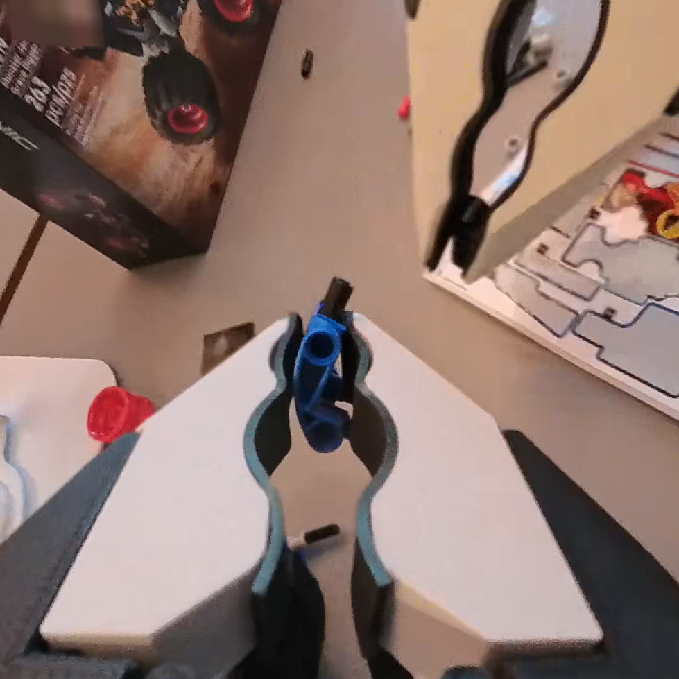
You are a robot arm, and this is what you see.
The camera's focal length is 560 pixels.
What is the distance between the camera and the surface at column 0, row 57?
22.9 centimetres.
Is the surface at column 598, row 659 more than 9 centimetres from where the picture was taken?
No.
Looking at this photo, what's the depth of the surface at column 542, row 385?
21.1 centimetres.
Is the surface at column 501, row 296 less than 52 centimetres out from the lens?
Yes.
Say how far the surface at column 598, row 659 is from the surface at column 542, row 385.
15.9 centimetres.
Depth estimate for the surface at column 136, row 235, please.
31.8 centimetres.
